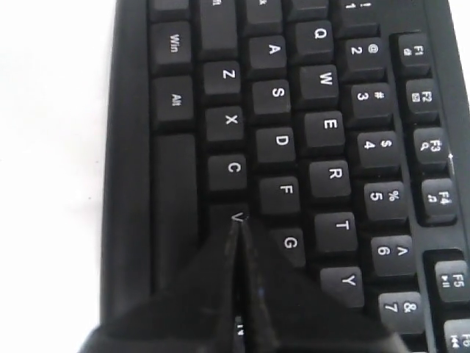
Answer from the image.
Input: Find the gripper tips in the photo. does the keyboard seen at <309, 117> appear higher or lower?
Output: higher
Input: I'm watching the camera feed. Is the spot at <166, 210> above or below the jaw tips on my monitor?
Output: above
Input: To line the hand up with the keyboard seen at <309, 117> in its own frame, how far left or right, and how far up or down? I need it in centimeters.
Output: 2.7 right, then 4.2 up
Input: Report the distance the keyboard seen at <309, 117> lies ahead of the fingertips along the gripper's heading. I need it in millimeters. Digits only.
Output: 34
